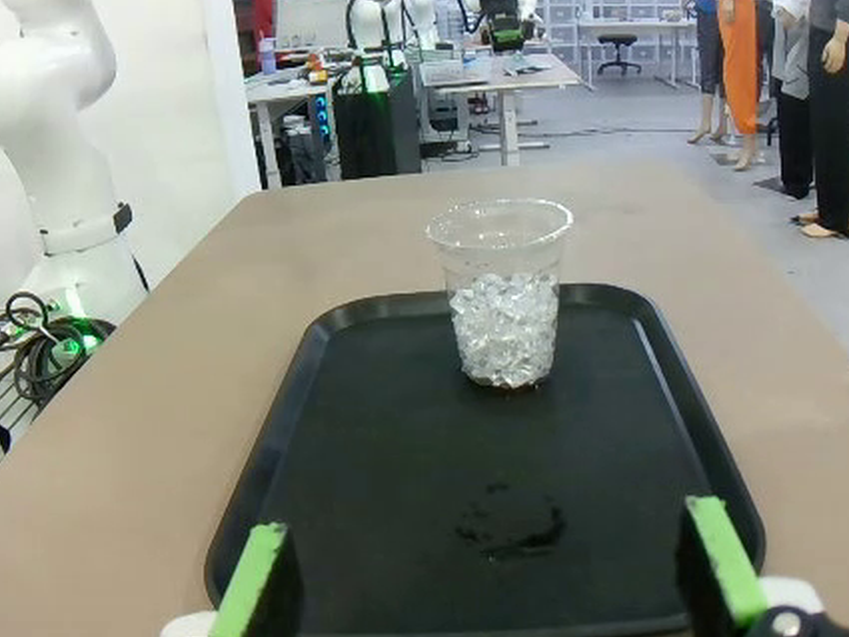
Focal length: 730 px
Not the length, the width: how wide is the cup @ x=514, y=248? Tell me briefly.
Answer:
About 69 millimetres.
What depth would a depth sensor at the camera report for the cup @ x=514, y=248? Tell me briefly.
Answer:
Looks like 398 millimetres.
Distance, the cup @ x=514, y=248 to the black tray @ x=460, y=516? Answer in a sentence.
Answer:
It comes to 148 millimetres.
Compute the real length of the cup @ x=514, y=248. Answer in a sentence.
Answer:
I'd guess 114 millimetres.
